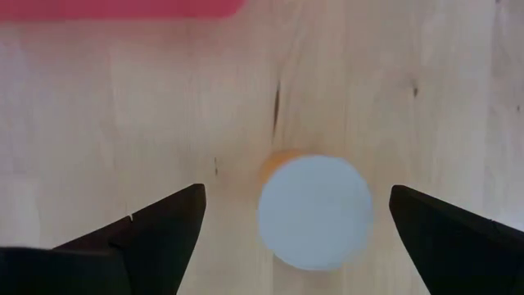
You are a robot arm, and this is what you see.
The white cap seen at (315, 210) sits 13 mm from the gripper's fingertips.
